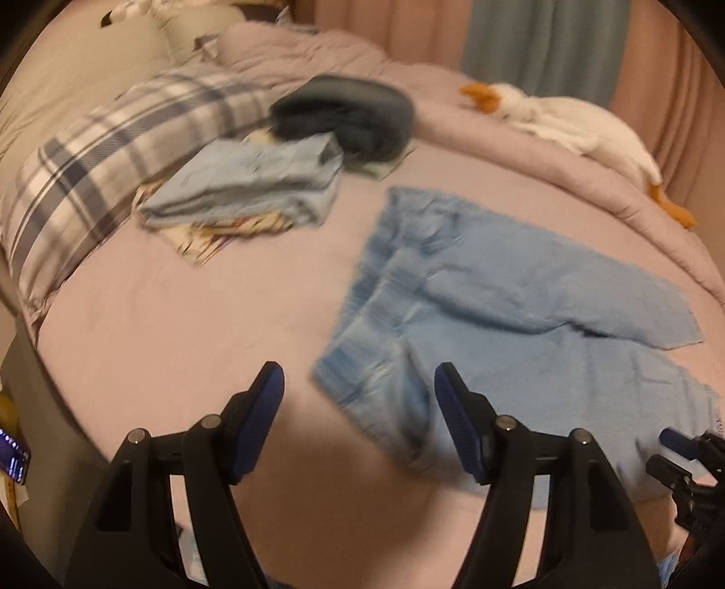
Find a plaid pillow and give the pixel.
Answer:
[113, 154]

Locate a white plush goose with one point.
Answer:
(576, 123)

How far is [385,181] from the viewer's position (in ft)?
1.207

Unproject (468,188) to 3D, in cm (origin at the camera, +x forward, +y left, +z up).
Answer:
(38.3, -16.0, 16.3)

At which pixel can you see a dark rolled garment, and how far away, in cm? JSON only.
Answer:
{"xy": [349, 113], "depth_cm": 32.4}

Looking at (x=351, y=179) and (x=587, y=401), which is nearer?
(x=587, y=401)

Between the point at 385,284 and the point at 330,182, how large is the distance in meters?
0.164

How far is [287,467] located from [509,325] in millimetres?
202

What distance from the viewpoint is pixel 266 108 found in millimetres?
448

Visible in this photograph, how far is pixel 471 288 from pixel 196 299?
24.4cm

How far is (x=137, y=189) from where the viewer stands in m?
0.272

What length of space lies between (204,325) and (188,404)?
6.8 cm

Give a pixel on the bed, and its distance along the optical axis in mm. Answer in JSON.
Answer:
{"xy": [159, 317], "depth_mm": 195}

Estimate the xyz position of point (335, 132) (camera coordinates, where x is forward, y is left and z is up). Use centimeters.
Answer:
(32.6, 3.9, 21.8)

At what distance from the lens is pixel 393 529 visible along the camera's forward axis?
11.5 centimetres

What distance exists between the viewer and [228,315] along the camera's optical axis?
0.673 feet

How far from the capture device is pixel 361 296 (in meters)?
0.204

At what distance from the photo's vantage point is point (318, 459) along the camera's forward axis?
0.142m

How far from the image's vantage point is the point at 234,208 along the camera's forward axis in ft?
0.845

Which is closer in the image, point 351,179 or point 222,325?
point 222,325
